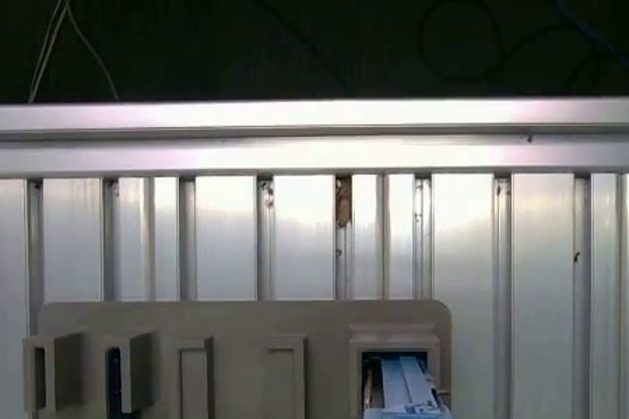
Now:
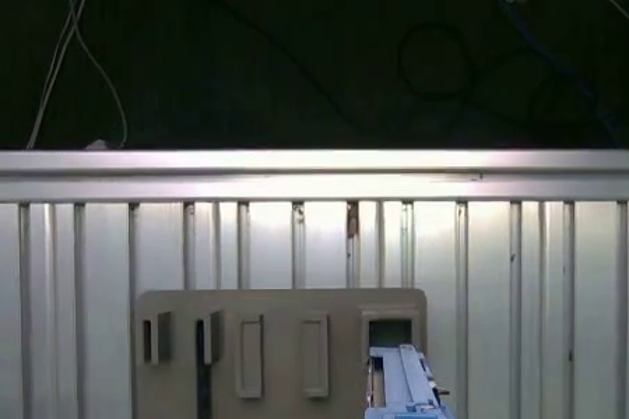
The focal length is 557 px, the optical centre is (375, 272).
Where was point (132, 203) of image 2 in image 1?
[32, 179]
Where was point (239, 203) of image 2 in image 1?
[182, 178]
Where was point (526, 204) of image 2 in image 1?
[597, 178]
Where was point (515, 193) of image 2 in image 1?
[580, 161]
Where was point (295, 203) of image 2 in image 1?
[261, 178]
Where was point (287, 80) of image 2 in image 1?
[295, 62]
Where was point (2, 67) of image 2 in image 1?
out of view
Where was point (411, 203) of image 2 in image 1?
[428, 176]
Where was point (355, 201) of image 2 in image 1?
[347, 175]
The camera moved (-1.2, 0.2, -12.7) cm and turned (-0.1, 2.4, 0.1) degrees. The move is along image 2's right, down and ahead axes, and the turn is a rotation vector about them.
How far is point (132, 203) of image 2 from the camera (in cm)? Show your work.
In image 1: (32, 179)
Lens distortion: small
Without the rotation = (32, 179) rotated by (0.1, -2.4, -0.1) degrees = (-1, 176)
Parallax in x = -1 - 132 = -133 px
Pixels from centre = -1 - 375 = -376 px
Depth = (focal length * move right - pixels from centre * move ahead) / parallax = (557 * (-1.2) - (-376) * (-12.7)) / (-133) = (-668.4 - 4775.2) / (-133) = -5443.6 / (-133) = 40.9 cm
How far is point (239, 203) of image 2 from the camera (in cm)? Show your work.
In image 1: (182, 178)
Lens distortion: small
Without the rotation = (182, 178) rotated by (0.1, -2.4, -0.1) degrees = (155, 176)
Parallax in x = 155 - 239 = -84 px
Pixels from centre = 155 - 375 = -220 px
Depth = (focal length * move right - pixels from centre * move ahead) / parallax = (557 * (-1.2) - (-220) * (-12.7)) / (-84) = (-668.4 - 2794) / (-84) = -3462.4 / (-84) = 41.2 cm
